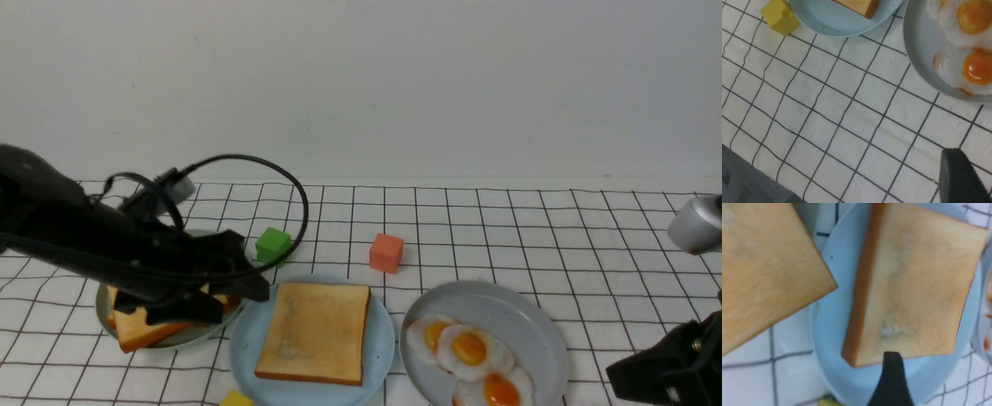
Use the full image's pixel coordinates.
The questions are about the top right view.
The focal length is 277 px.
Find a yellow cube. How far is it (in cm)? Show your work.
Location: (780, 15)
Edge pixels: (768, 26), (790, 8)
Size in the image = √((790 - 768)² + (26 - 8)²) = 28 px
Actual size ≈ 3.8 cm
Depth = focal length × actual size / size in the image = 277 × 3.8 / 28 = 37.6 cm
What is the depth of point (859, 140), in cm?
34.7
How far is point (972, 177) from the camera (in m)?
0.085
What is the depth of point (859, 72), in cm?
36.1
